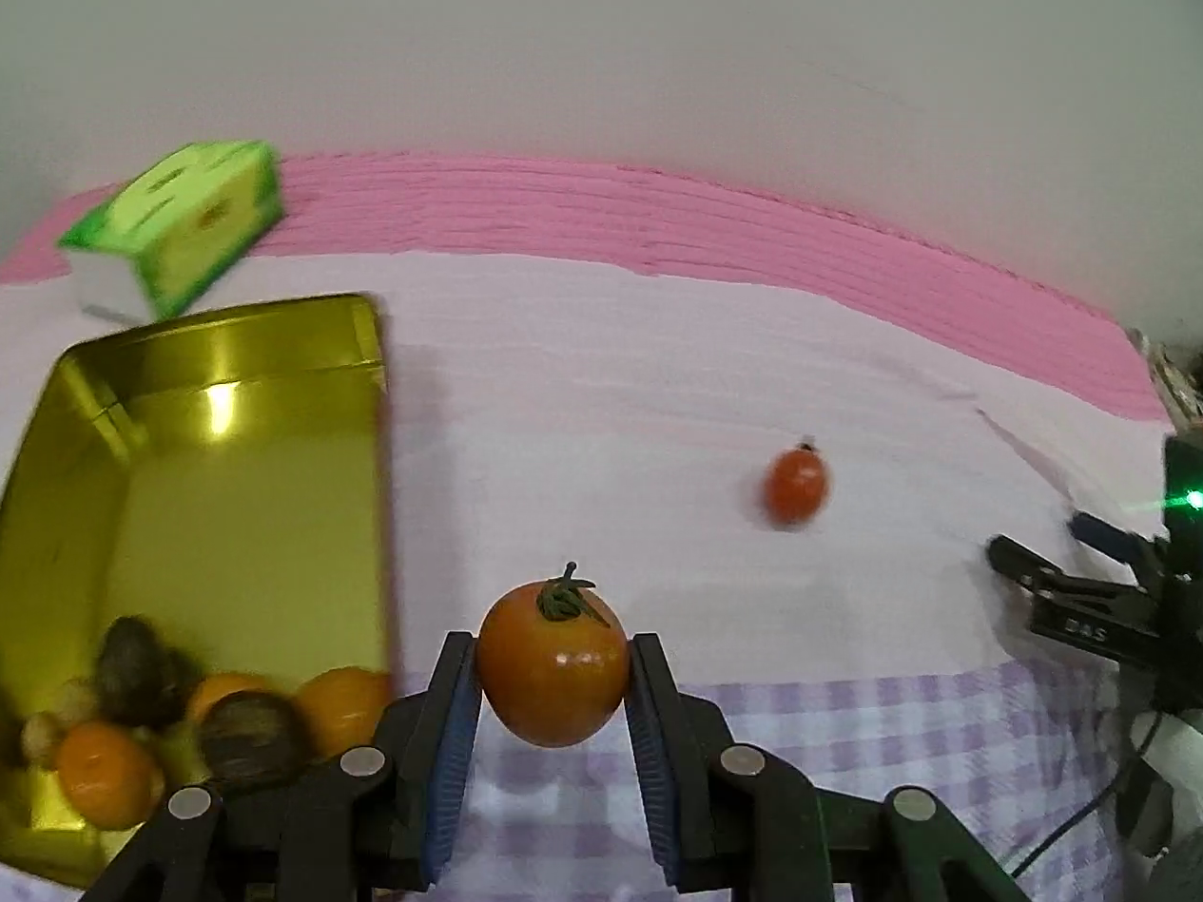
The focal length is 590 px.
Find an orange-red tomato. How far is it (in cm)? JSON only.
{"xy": [552, 672], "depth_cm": 10.2}
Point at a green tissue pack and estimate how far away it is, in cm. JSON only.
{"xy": [177, 225], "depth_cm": 25.7}
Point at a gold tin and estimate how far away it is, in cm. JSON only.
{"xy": [177, 463], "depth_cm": 23.5}
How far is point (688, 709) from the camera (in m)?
0.091
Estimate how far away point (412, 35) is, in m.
0.321
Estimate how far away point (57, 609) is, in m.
0.188
